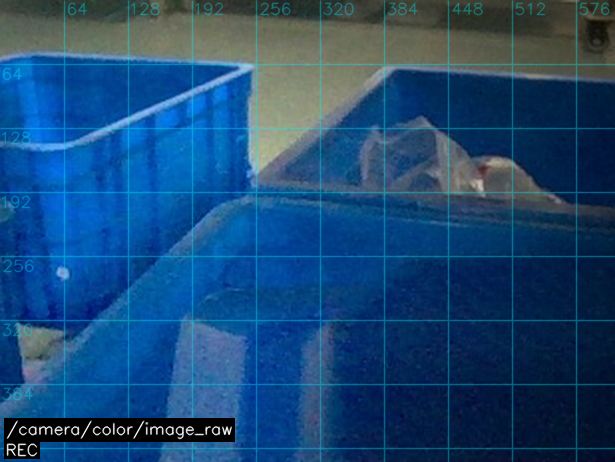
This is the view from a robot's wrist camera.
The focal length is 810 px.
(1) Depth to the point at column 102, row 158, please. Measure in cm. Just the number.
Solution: 68.3
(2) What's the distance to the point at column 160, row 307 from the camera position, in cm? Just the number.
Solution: 39.9
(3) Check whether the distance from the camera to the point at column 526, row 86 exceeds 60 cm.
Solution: yes
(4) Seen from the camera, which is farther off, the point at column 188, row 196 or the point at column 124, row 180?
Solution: point at column 188, row 196
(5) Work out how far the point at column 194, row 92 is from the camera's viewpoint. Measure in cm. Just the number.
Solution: 84.3
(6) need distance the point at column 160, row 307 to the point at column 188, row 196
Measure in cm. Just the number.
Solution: 46.5
